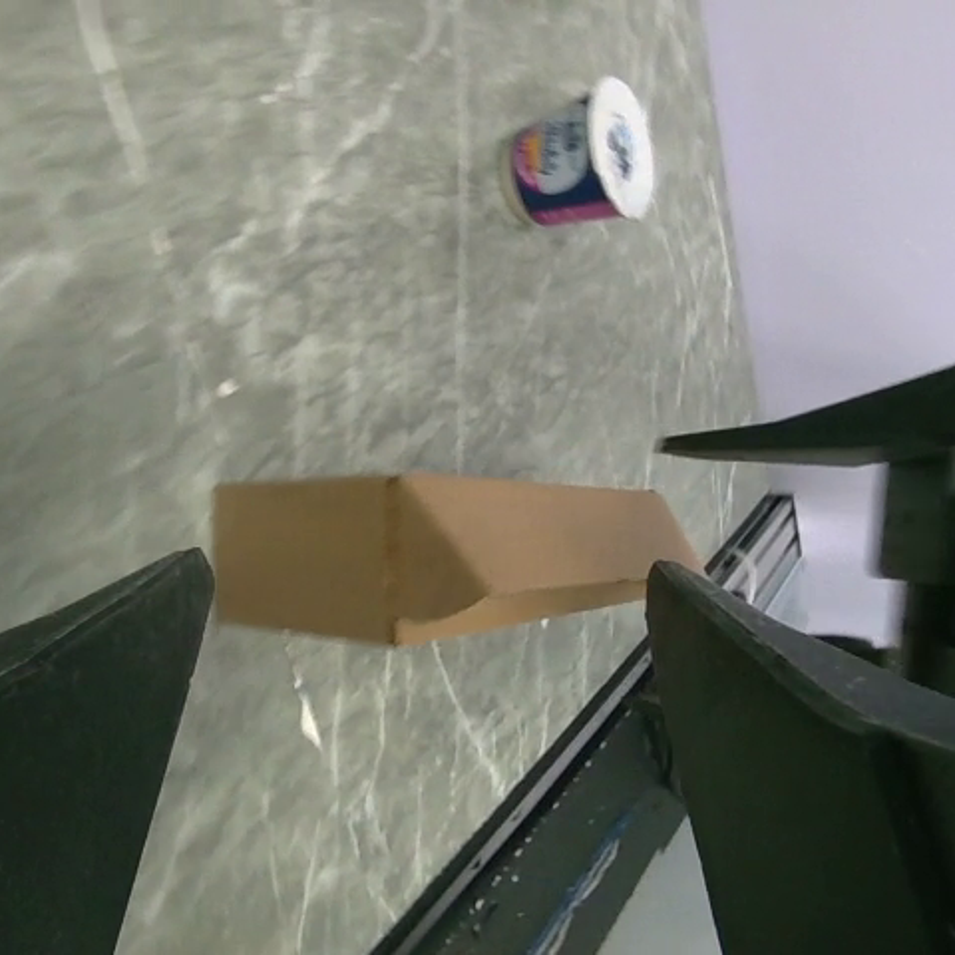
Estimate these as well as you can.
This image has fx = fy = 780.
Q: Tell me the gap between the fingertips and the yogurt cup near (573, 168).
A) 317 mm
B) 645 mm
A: A
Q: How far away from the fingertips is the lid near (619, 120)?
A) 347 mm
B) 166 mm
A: A
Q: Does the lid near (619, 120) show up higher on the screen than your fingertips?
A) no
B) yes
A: B
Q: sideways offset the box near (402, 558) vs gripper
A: 10 mm to the left
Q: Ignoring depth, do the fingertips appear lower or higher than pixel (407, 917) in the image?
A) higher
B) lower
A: A
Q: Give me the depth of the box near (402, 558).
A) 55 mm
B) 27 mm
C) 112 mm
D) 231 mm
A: D
